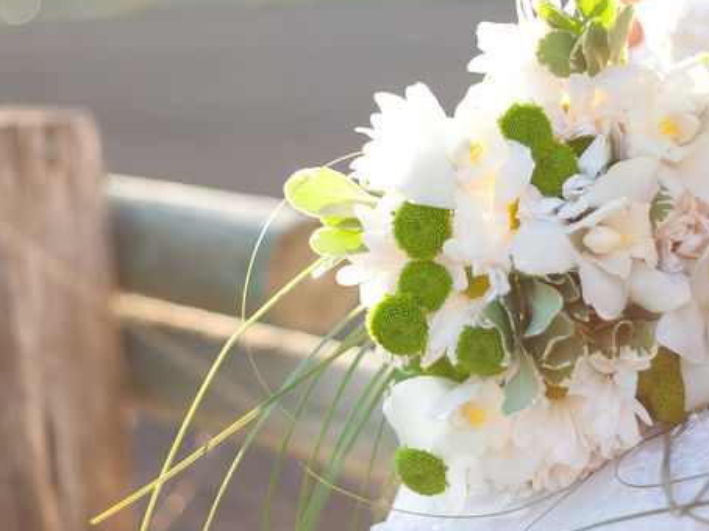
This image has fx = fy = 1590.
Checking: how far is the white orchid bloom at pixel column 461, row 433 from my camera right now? Approx. 76.7 centimetres
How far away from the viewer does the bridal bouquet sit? Approx. 73.3 centimetres
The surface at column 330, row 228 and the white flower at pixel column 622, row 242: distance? Approx. 14.7 centimetres
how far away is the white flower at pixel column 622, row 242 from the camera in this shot Approx. 74.1 centimetres
